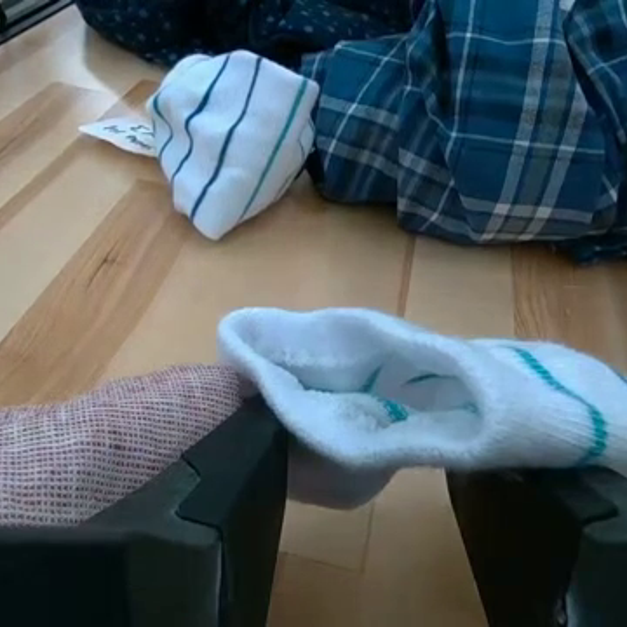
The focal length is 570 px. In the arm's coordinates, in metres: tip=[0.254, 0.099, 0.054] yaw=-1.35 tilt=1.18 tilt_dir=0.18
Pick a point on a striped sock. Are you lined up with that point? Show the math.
Striped sock: pixel (356, 418)
Where the gripper would land if it went straight down: (361, 413)
Offset right in the picture ≈ -0.004 m
Offset up in the picture ≈ -0.014 m
Picture right, in the arm's axes = (cos(yaw), sin(yaw)) = (cos(-1.35), sin(-1.35)) = (0.219, -0.976)
Picture up, in the arm's axes = (-sin(yaw), cos(yaw)) = (0.976, 0.219)
Move = offset right × picture right + offset up × picture up = -0.004 × (0.219, -0.976) + (-0.014) × (0.976, 0.219) = (-0.015, 0.001) m
Goal = tip + move = (0.254, 0.099) + (-0.015, 0.001) = (0.239, 0.100) m
Distance to move = √((-0.015)² + 0.001²) = 0.015 m
Lined up (within 0.02 m)? 0.015 < 0.02, so yes
